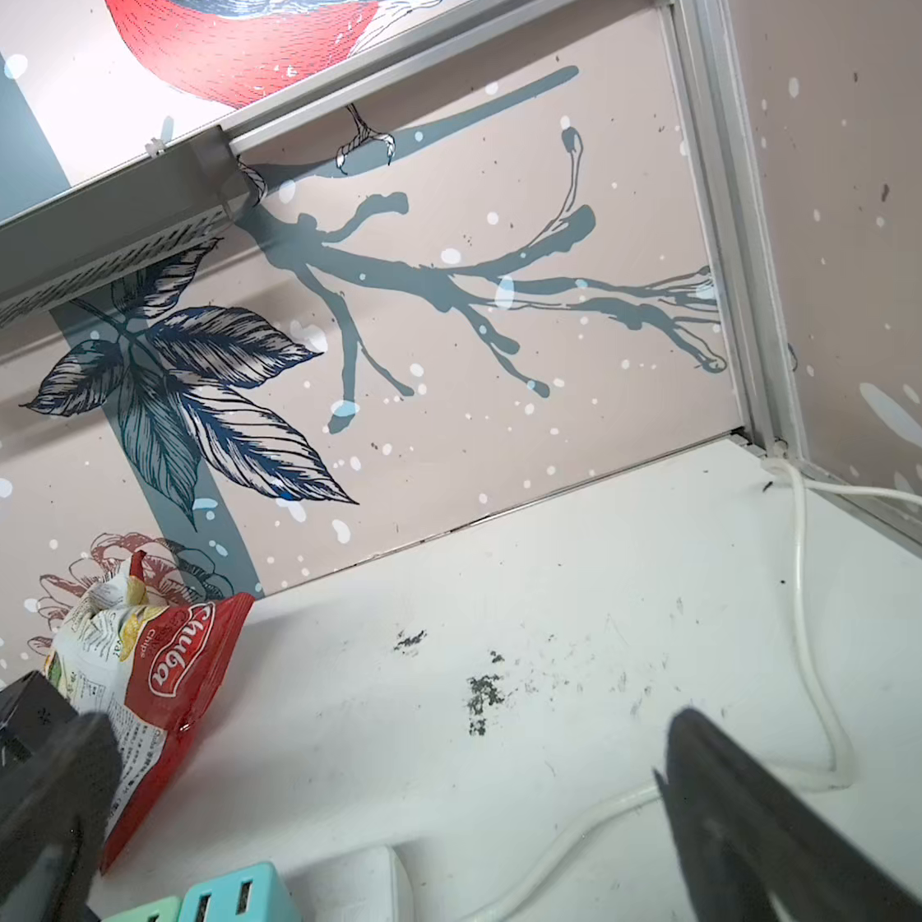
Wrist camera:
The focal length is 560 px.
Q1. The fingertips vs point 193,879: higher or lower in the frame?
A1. higher

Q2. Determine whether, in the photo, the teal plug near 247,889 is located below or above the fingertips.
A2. below

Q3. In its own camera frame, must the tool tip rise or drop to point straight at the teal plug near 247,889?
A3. down

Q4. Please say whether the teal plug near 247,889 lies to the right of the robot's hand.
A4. no

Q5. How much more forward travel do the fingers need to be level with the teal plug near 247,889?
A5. 6.2 centimetres

